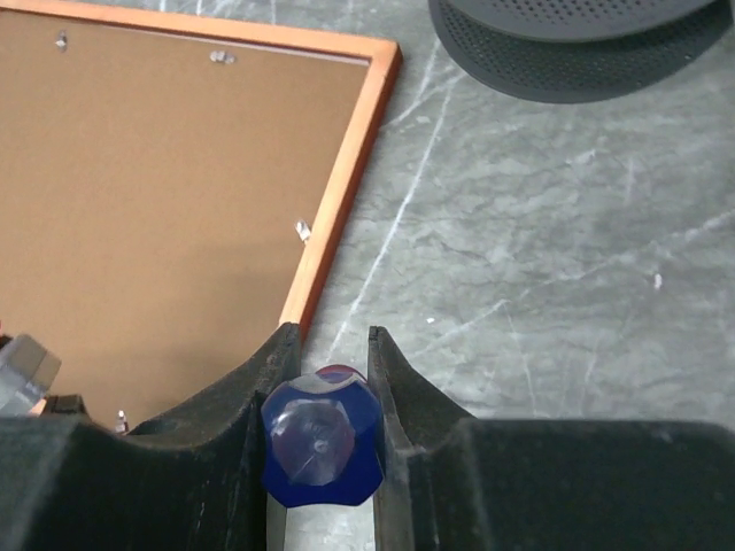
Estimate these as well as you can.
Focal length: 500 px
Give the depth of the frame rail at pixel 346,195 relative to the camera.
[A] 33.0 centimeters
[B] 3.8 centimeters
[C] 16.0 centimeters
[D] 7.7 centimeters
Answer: A
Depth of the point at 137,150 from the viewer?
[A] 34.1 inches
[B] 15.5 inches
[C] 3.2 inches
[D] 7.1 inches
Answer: B
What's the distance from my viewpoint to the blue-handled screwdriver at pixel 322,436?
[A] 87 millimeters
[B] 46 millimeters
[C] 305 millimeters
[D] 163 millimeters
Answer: A
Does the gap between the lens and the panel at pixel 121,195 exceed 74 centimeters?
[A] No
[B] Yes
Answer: A
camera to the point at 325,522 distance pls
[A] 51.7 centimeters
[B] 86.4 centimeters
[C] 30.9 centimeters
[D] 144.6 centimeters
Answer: C
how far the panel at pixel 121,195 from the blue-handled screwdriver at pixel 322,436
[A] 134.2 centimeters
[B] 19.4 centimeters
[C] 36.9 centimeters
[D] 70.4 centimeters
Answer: C
